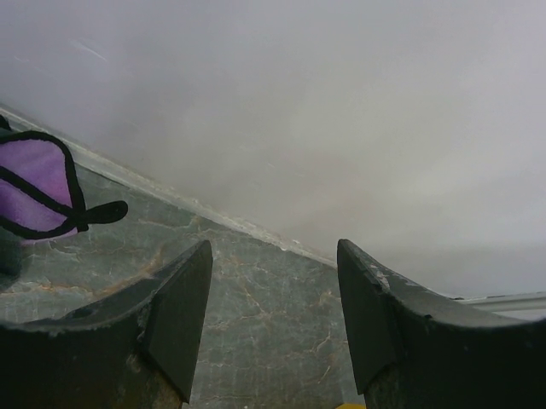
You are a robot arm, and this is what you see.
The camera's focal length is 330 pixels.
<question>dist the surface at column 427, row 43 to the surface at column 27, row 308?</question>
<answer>354 mm.</answer>
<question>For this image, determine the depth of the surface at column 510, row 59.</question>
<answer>200 mm.</answer>
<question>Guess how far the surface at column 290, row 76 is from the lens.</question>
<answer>226 mm.</answer>
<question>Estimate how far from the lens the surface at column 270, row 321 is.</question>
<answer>428 mm.</answer>
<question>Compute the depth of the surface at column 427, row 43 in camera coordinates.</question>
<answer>196 mm.</answer>
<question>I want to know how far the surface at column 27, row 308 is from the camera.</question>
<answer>270 mm.</answer>
